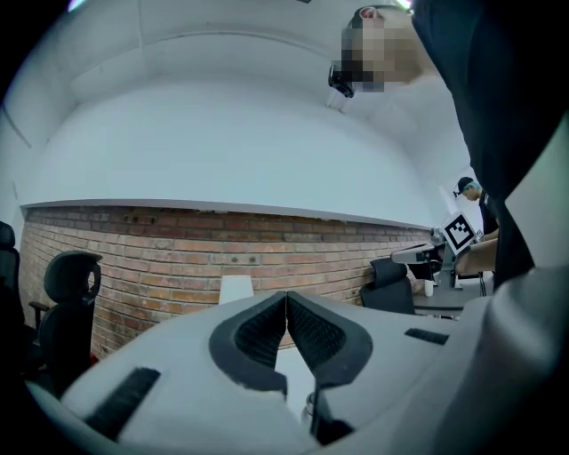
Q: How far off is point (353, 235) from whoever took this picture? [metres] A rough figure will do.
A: about 0.88 m
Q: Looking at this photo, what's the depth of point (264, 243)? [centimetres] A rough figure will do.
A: about 67 cm
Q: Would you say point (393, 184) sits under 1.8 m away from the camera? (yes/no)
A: yes
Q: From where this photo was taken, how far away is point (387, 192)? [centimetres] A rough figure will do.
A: about 94 cm
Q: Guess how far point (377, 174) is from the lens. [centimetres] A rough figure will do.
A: about 97 cm
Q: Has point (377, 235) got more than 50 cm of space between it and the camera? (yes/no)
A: yes
